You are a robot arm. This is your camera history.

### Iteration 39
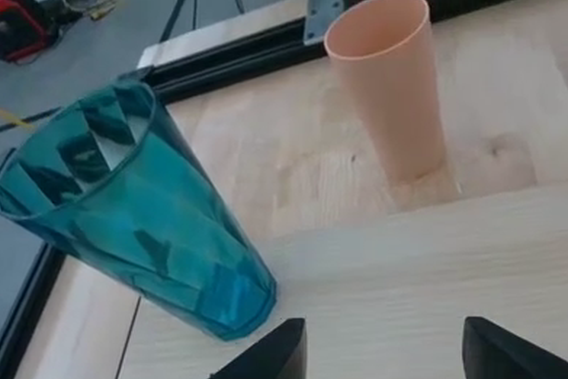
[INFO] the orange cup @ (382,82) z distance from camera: 32.8 centimeters

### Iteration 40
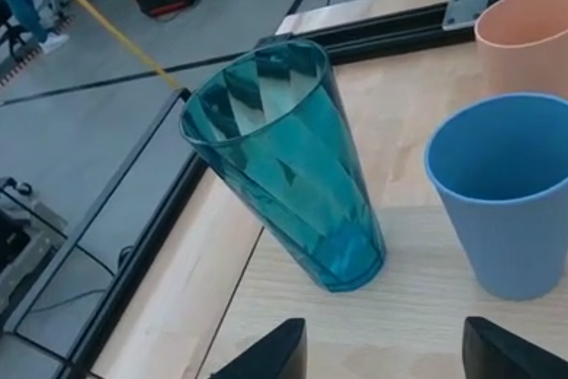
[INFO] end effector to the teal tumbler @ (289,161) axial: 15.2 centimeters

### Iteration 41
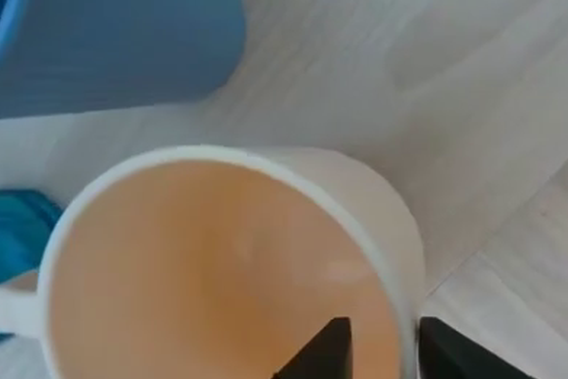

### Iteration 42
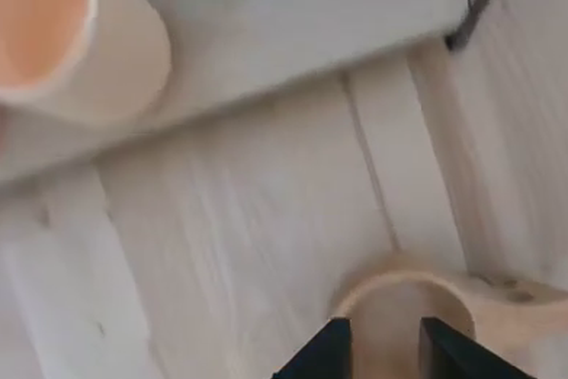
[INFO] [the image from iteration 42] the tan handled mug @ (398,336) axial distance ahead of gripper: 19.2 centimeters
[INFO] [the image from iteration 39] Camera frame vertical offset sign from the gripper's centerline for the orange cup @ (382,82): up
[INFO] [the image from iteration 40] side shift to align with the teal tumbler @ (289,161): left by 3.9 centimeters
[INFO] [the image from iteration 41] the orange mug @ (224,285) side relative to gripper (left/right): left
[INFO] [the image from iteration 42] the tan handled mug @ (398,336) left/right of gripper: right
